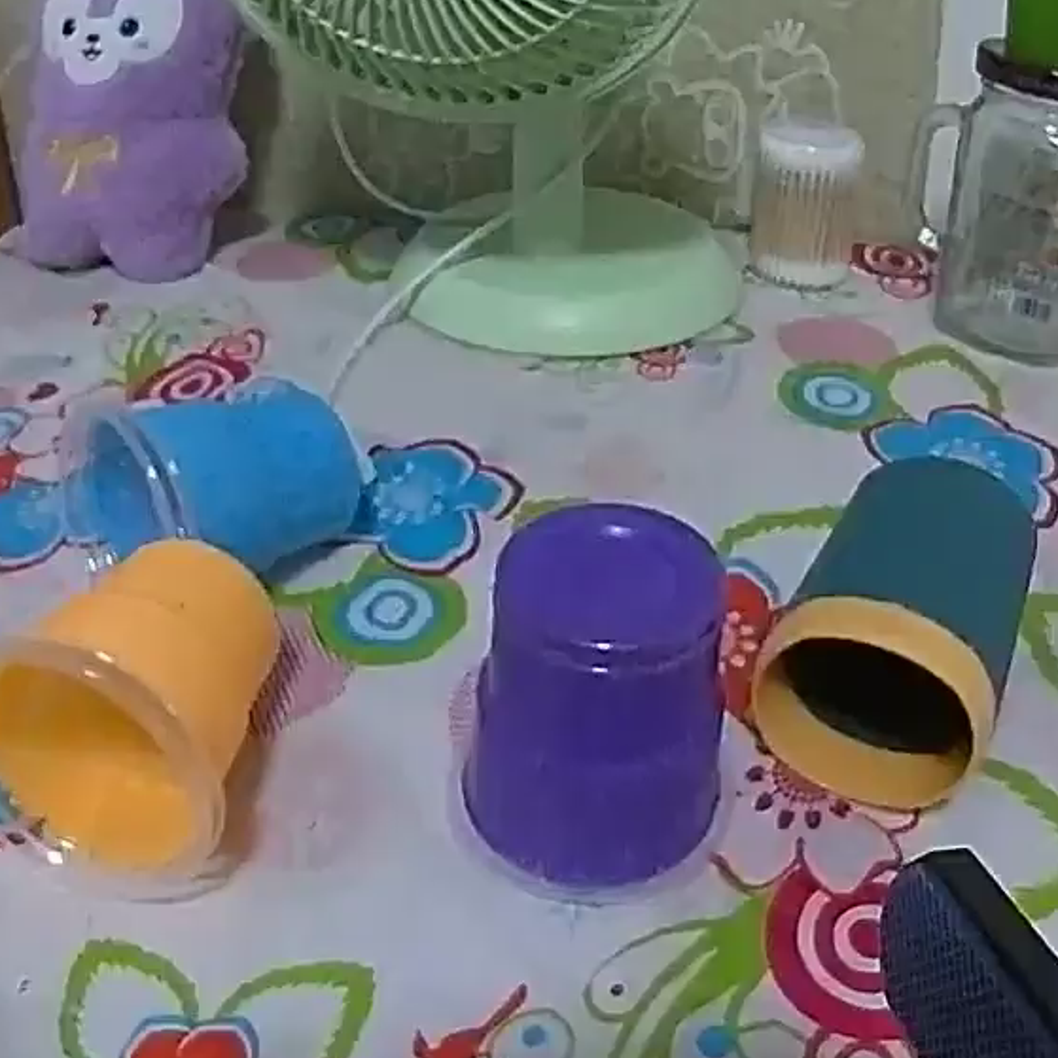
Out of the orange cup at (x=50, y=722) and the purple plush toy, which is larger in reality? the purple plush toy
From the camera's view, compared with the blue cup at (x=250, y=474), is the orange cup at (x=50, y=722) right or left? left
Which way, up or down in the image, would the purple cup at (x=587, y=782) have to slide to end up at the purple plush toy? up
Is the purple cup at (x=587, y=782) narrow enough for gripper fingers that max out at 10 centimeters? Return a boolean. true
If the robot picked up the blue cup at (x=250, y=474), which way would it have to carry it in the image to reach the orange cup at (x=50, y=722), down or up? down
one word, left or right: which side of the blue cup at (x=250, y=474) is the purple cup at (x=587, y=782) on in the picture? right
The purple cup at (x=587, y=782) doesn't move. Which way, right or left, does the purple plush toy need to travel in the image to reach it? right
